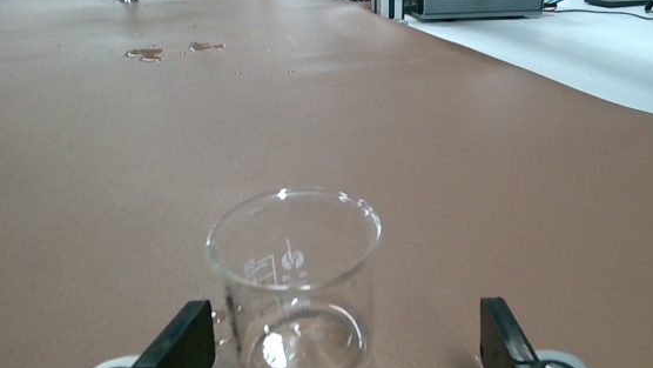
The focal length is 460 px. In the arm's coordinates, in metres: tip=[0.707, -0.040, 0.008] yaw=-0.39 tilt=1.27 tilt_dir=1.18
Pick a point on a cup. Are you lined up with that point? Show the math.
Cup: pixel (290, 253)
Where the gripper would land, going straight down: (349, 331)
Error right in the image: about -0.029 m
Error up in the image: about 0.047 m
Image right, in the arm's axes = (cos(yaw), sin(yaw)) = (cos(-0.39), sin(-0.39)) = (0.925, -0.380)
Image up, in the arm's axes = (-sin(yaw), cos(yaw)) = (0.380, 0.925)
Move = error right * image right + error up * image up = -0.029 * (0.925, -0.380) + 0.047 * (0.380, 0.925) = (-0.009, 0.054) m
Target = tip + move = (0.707, -0.040) + (-0.009, 0.054) = (0.698, 0.014) m
Distance to move = sqrt((-0.009)^2 + 0.054^2) = 0.055 m
Lined up (within 0.02 m)? 0.055 >= 0.02, so no
